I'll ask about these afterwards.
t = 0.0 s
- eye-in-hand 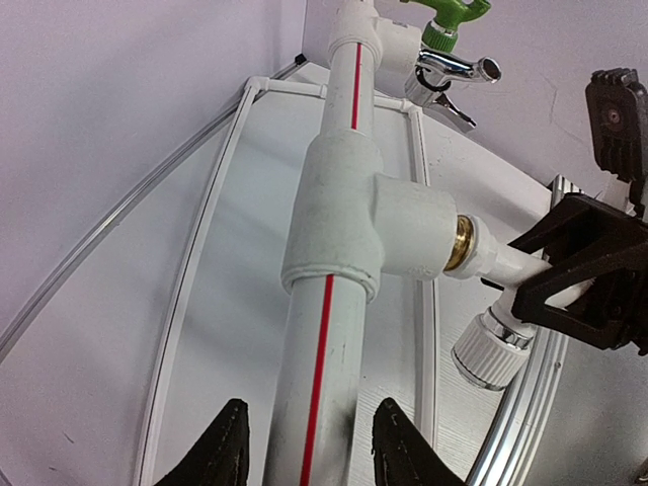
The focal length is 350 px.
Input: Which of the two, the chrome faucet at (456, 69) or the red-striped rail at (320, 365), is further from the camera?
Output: The more distant is the chrome faucet.
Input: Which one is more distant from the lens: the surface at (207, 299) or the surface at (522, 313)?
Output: The surface at (207, 299) is further.
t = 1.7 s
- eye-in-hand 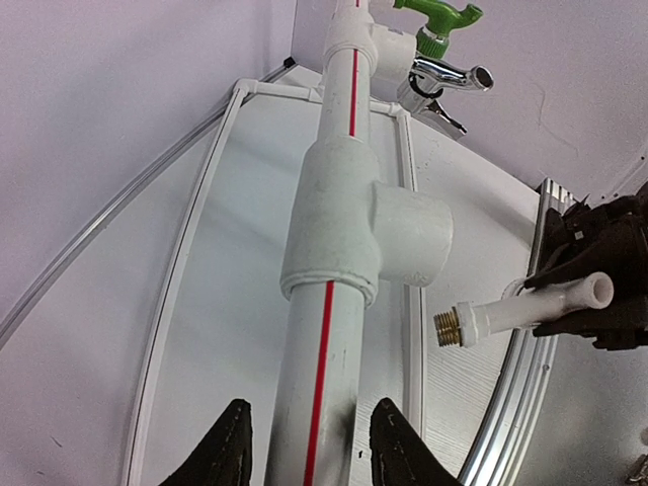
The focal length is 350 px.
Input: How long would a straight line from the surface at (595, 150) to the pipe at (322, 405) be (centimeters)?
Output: Looks like 84.9 cm.
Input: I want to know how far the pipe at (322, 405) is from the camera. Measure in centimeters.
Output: Approximately 8.8 cm.
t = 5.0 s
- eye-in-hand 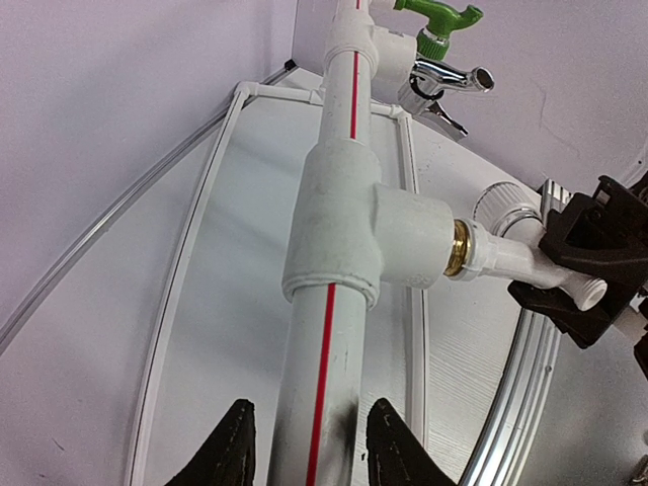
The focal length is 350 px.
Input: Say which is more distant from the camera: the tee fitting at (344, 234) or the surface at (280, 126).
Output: It's the surface at (280, 126).
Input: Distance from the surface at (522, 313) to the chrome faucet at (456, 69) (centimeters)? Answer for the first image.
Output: Close to 17.2 cm.
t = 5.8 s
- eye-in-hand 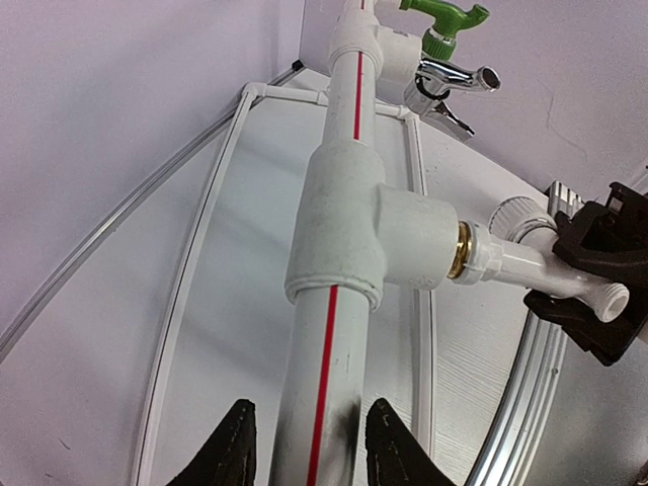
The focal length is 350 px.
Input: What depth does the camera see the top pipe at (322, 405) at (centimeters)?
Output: Depth: 8.8 cm.
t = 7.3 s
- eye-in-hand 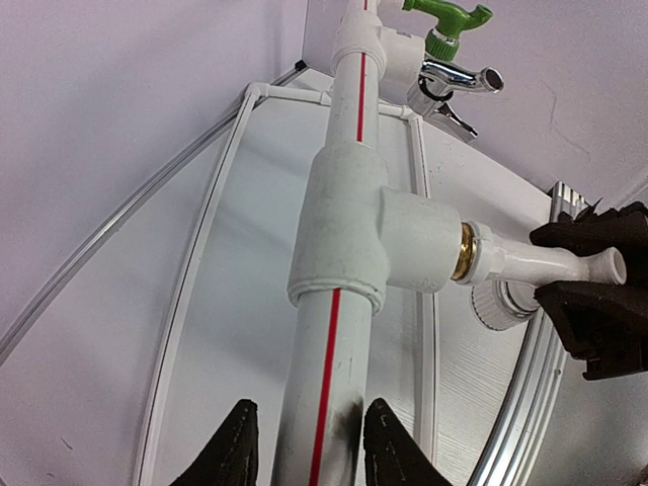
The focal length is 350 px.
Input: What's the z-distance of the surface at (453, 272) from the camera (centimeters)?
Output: It's roughly 12.5 cm from the lens.
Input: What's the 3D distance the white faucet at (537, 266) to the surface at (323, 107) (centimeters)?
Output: About 71.4 cm apart.
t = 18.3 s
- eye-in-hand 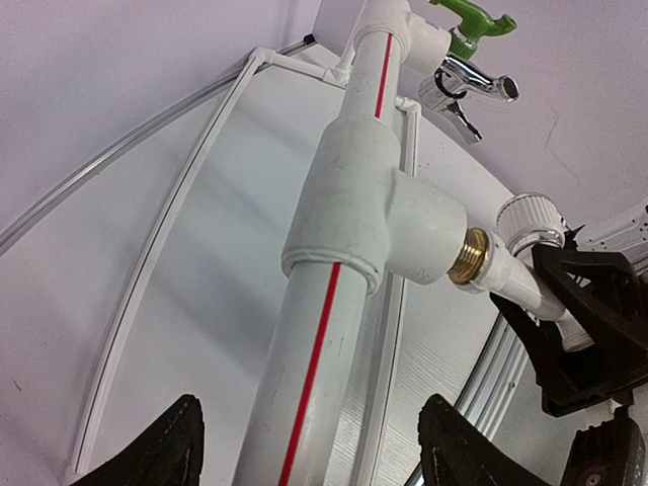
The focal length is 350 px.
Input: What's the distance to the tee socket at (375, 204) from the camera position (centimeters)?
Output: That's 11.2 cm.
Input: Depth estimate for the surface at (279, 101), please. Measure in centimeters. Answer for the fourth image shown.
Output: 76.0 cm from the camera.
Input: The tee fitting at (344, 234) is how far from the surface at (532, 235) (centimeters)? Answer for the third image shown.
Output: Around 10.5 cm, point to point.
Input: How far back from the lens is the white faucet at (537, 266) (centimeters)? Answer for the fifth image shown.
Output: 13.0 cm from the camera.
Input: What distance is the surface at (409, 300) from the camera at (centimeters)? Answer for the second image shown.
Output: The camera is 53.4 cm from the surface at (409, 300).
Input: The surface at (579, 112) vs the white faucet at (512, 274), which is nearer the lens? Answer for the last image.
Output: The nearer one is the white faucet at (512, 274).
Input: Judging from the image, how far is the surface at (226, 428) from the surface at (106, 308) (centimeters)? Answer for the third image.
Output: Just about 49.8 cm.
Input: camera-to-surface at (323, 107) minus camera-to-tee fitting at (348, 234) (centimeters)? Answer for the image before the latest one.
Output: by 65.2 cm
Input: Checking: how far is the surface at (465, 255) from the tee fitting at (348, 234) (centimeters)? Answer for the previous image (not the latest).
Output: Around 4.9 cm, point to point.
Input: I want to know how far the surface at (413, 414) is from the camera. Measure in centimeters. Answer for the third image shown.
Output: Estimated at 43.9 cm.
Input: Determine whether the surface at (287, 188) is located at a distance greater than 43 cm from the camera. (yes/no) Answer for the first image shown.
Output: Yes.
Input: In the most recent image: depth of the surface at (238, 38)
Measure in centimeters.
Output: Looks like 64.1 cm.
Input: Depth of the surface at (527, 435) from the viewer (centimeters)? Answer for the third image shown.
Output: Roughly 42.1 cm.
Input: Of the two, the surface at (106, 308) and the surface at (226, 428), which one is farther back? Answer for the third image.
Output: The surface at (106, 308), I'd say.
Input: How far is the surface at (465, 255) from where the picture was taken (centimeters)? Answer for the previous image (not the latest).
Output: About 12.6 cm.
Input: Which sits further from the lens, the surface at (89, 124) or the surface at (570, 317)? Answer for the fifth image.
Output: That would be the surface at (89, 124).
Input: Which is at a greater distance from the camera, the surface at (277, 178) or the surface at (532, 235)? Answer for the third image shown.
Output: Looks like the surface at (277, 178).
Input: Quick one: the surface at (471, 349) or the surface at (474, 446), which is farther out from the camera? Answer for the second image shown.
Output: The surface at (471, 349) is farther.
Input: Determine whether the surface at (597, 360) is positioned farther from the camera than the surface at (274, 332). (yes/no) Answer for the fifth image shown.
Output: No.
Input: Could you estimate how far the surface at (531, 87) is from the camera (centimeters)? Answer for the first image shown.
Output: That's 60.2 cm.
